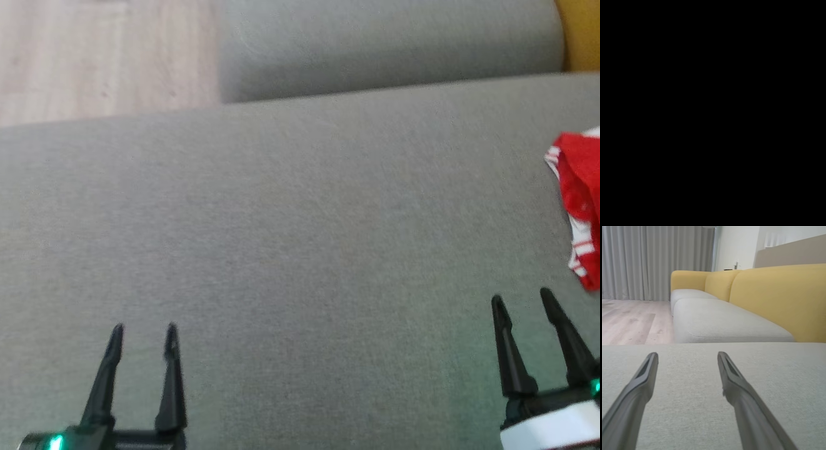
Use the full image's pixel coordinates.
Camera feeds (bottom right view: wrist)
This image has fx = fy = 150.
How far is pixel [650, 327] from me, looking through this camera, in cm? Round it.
I'd say 163 cm.
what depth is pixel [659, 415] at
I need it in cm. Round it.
About 20 cm.
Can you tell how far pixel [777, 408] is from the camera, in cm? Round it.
Pixel [777, 408] sits about 25 cm away.
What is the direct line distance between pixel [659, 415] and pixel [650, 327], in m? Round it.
Approximately 1.58 m.
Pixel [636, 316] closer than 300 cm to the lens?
yes
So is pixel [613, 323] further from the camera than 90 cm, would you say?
yes
